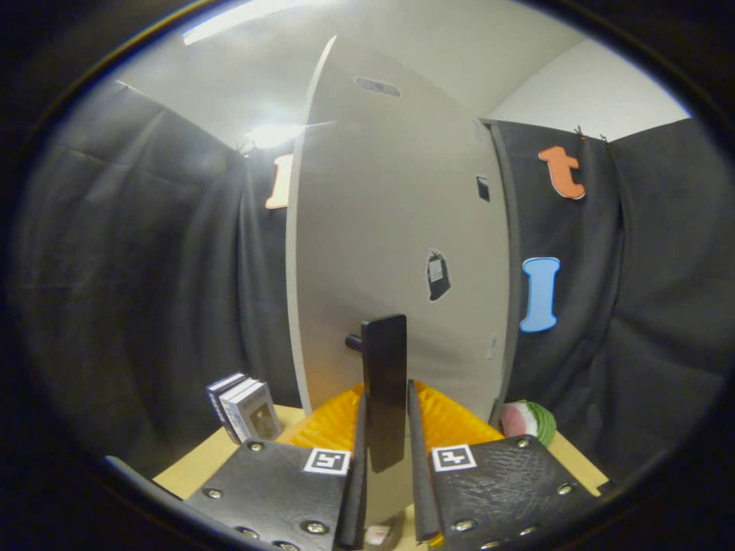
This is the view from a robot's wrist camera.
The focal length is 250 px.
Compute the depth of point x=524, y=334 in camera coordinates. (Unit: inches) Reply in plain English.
From where the picture was taken, point x=524, y=334 is about 30.1 inches away.
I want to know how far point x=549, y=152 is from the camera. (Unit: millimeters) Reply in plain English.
The camera sees point x=549, y=152 at a depth of 684 millimeters.
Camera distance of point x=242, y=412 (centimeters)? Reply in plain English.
In this image, the depth of point x=242, y=412 is roughly 48.1 centimeters.
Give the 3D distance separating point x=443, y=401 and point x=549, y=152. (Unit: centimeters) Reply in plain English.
Point x=443, y=401 and point x=549, y=152 are 109.2 centimeters apart.
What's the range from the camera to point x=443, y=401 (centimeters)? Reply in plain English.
The distance from the camera to point x=443, y=401 is 11.4 centimeters.
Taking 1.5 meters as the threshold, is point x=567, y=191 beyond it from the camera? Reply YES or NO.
NO.
